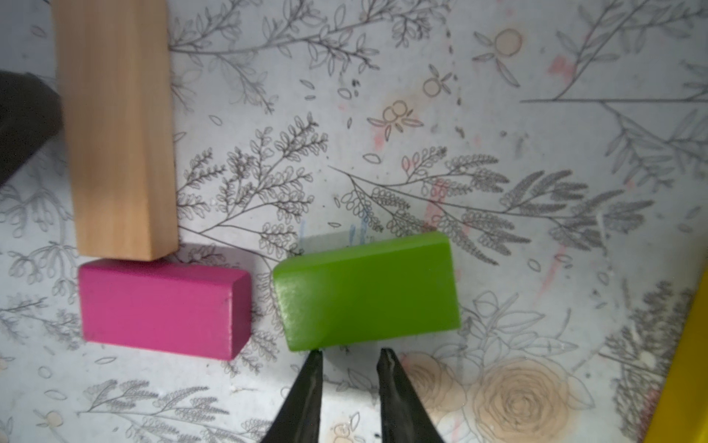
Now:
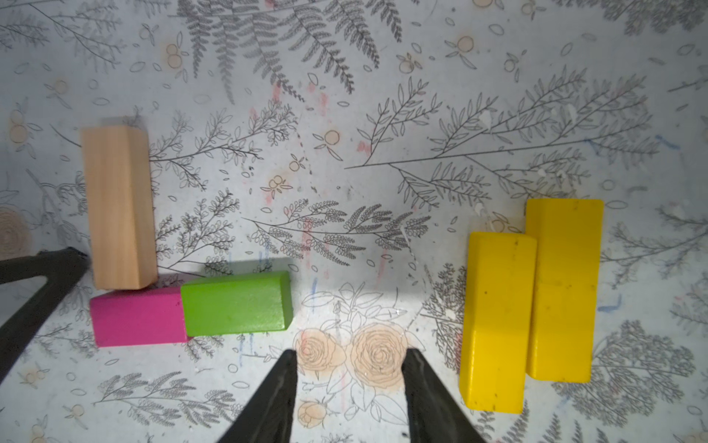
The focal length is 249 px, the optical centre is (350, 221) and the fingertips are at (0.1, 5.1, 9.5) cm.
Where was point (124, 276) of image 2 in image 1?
[125, 238]
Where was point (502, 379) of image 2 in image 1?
out of view
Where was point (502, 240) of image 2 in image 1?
out of view
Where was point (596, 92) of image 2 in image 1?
out of view
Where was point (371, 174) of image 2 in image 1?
[565, 117]
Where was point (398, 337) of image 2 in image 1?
[554, 383]
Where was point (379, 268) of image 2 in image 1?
[546, 275]
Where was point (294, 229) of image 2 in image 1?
[415, 195]
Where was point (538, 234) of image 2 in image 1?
out of view
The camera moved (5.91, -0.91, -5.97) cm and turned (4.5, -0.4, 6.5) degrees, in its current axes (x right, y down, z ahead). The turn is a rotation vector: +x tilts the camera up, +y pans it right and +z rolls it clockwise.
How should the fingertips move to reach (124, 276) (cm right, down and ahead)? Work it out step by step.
In image 1: (125, 238)
Lens distortion: small
Without the rotation = (125, 238) rotated by (-4.5, 0.4, -6.5) degrees = (130, 283)
Shift in y = 283 − 276 = 7 px, too small to triangulate
Depth by eye ≈ 14.8 cm
Right of the camera ≈ -13.5 cm
Down from the camera ≈ 3.1 cm
From the fingertips = (right, down, depth) − fingertips = (-13.5, 3.1, 14.8) − (0.1, 5.1, 9.5) = (-13.6, -2.0, 5.3) cm
Between the fingers? no
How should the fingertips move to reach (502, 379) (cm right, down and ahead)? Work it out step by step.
In image 1: out of view, so can't triangulate
Depth by eye ≈ 13.5 cm
Right of the camera ≈ 8.3 cm
Down from the camera ≈ 8.0 cm
From the fingertips = (right, down, depth) − fingertips = (8.3, 8.0, 13.5) − (0.1, 5.1, 9.5) = (8.2, 2.9, 4.0) cm
Between the fingers? no
